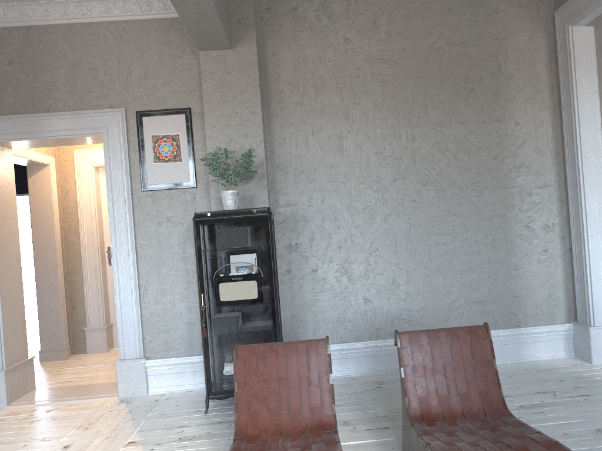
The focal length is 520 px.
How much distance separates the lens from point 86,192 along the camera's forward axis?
241 inches

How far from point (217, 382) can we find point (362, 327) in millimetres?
1318

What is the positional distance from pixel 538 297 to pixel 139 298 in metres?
3.41

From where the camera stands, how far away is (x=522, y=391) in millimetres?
3741

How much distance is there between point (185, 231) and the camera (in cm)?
439

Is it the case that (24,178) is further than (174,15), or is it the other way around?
(24,178)

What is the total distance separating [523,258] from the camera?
4.52 meters

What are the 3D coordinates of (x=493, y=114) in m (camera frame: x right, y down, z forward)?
(1.47, -0.96, 4.51)

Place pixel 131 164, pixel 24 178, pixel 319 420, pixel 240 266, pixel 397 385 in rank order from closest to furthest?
pixel 319 420 < pixel 240 266 < pixel 397 385 < pixel 131 164 < pixel 24 178

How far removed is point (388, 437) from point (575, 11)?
11.6ft

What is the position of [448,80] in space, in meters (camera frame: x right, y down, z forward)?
(1.08, -1.25, 4.49)

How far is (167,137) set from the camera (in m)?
4.37

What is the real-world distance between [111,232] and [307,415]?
2.60m

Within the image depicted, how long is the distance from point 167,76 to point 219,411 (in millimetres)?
2737

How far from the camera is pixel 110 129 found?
4342mm

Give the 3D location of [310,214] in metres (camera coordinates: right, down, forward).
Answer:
(-0.11, -0.10, 4.44)

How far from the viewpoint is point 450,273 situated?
14.7 feet

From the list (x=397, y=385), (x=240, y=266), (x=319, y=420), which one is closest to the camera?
(x=319, y=420)

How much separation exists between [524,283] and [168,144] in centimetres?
327

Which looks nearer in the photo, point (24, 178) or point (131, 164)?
point (131, 164)

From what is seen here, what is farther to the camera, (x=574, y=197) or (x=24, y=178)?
(x=24, y=178)

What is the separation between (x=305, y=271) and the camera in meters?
4.43

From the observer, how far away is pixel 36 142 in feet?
14.6
